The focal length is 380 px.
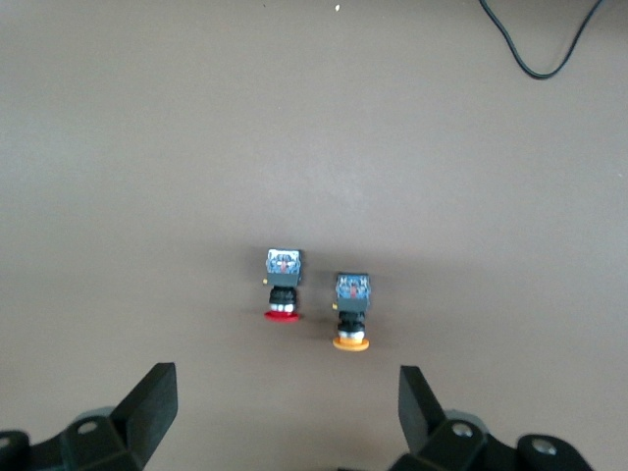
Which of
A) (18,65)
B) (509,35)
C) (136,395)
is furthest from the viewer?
(18,65)

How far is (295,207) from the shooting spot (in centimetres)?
42.3

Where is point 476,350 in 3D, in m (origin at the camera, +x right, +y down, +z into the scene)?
(0.178, 0.127, 0.421)

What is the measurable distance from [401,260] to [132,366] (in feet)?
1.11

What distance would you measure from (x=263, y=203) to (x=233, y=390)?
220 mm

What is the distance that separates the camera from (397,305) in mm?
423

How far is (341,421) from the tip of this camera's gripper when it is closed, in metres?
0.31

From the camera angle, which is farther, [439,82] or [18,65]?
[18,65]

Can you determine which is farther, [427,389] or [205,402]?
[205,402]

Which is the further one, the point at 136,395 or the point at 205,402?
the point at 205,402

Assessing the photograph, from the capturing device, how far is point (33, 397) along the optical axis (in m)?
0.46

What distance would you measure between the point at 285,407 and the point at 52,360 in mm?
285

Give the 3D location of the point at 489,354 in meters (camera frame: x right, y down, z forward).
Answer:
(0.192, 0.131, 0.421)

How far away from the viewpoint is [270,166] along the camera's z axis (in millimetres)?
422

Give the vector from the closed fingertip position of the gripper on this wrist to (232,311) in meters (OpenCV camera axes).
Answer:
(-0.086, 0.026, 0.272)

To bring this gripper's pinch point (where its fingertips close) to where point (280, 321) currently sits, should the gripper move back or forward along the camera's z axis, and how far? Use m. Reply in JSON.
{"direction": "forward", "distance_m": 0.238}

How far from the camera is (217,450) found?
0.45 meters

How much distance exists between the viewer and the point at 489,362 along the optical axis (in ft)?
1.38

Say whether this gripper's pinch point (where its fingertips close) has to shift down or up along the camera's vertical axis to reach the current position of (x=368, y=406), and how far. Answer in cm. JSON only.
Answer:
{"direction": "down", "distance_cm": 13.5}

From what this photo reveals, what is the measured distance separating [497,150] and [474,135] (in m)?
0.03

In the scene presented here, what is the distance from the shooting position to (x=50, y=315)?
44.8 centimetres

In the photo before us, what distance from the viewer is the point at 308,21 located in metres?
0.41

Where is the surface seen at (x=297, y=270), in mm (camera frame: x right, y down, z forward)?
(-20, 35, 399)

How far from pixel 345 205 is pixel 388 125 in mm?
98

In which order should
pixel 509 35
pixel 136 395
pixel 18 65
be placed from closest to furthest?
pixel 136 395 < pixel 509 35 < pixel 18 65

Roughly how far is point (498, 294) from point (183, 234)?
0.36 m

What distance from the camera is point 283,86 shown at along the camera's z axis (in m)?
0.41
